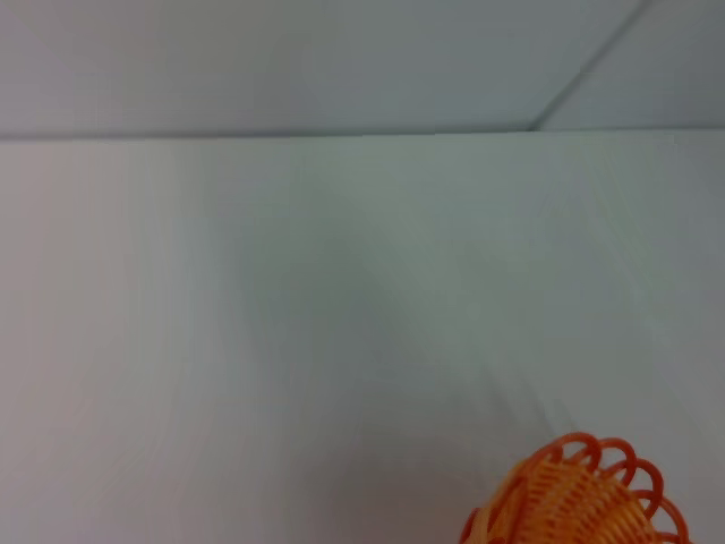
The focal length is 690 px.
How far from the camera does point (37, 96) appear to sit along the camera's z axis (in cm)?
30.0

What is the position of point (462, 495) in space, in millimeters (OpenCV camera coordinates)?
(48, 99, 311)

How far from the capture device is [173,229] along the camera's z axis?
319 millimetres

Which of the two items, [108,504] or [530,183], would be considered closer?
[108,504]

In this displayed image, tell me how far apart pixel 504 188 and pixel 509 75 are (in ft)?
0.232

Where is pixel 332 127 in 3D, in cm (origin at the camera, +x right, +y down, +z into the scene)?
(-1.3, -8.4, 39.1)

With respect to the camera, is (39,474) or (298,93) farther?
(298,93)

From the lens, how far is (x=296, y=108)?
0.365 m

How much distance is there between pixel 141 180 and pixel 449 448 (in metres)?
0.190

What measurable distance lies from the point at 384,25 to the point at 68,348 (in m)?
0.203

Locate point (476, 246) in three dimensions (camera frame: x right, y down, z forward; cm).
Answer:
(7.1, -1.7, 40.1)

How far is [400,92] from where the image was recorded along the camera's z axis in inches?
15.13

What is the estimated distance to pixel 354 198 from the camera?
37.8cm

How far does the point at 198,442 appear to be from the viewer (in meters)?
0.272

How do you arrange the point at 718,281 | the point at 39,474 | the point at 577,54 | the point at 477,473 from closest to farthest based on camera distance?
the point at 39,474 → the point at 477,473 → the point at 577,54 → the point at 718,281

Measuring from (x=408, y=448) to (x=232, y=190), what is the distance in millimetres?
151

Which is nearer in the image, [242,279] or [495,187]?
[242,279]

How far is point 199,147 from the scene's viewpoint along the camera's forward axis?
351mm

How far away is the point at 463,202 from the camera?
416 millimetres

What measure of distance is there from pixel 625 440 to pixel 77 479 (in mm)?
274

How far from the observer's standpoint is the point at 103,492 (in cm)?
24.9

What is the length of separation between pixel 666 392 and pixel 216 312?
0.269 m

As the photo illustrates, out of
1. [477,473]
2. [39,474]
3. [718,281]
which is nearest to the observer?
[39,474]
